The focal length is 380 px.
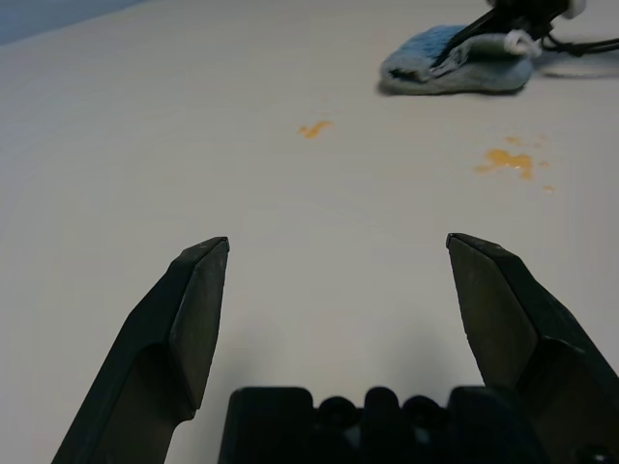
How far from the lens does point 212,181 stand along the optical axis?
0.983 feet

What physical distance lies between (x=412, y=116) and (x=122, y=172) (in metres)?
0.263

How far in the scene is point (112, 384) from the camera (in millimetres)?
69

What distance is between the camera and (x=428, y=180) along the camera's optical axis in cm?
27.8

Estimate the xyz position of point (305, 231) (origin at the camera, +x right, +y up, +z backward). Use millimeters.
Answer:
(-3, 2, -248)

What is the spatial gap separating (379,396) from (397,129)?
30.8 centimetres

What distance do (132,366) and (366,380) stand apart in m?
0.119

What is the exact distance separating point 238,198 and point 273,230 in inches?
1.86

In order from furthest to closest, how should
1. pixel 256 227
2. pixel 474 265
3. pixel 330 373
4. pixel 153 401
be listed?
pixel 256 227
pixel 330 373
pixel 474 265
pixel 153 401

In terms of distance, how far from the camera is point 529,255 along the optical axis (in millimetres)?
215

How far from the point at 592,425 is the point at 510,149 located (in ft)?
0.894

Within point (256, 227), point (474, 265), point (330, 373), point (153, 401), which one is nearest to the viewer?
point (153, 401)

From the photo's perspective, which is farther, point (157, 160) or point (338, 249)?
point (157, 160)

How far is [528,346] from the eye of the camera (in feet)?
0.267

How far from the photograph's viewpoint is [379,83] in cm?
41.9

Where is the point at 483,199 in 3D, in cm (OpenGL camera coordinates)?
(11.7, 2.3, -25.7)

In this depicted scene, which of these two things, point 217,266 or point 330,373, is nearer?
point 217,266

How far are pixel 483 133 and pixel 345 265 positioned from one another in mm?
189

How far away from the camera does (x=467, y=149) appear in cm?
30.5

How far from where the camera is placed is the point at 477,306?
0.356ft

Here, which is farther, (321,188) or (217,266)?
(321,188)

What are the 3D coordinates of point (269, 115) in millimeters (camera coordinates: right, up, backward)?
(-40, 119, -382)

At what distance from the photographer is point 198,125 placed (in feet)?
1.233
